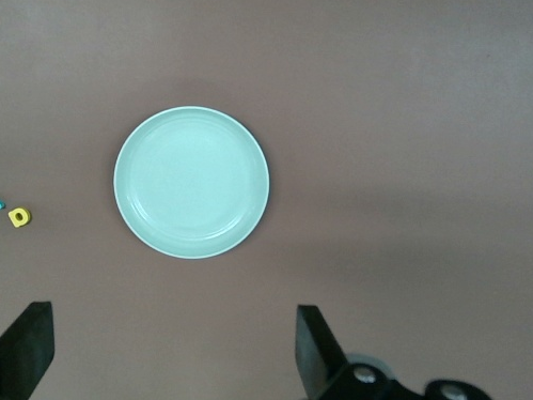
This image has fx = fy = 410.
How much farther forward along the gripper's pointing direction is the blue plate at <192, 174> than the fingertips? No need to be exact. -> ~39 centimeters.
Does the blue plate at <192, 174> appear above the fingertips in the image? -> Yes.
